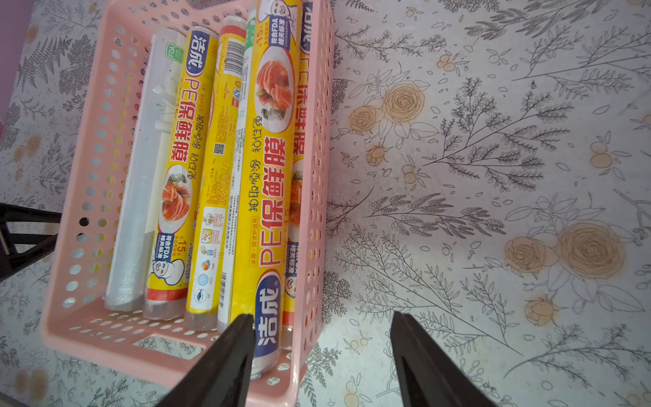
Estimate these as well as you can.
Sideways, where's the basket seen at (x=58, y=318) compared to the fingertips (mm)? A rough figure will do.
I'd say 254 millimetres to the left.
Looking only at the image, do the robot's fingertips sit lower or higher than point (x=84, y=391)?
In the image, the robot's fingertips appear higher than point (x=84, y=391).
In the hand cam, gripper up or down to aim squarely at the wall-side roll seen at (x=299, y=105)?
Direction: up.
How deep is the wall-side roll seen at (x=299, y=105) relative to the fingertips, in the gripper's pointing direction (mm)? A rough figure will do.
154 millimetres in the pointing direction.
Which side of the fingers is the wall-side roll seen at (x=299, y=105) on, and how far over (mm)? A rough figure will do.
Around 21 millimetres to the left.
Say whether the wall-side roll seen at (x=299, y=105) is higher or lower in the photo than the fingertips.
In the photo, the wall-side roll seen at (x=299, y=105) appears higher than the fingertips.
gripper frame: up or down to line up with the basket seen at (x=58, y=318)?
It's down in the gripper's frame.
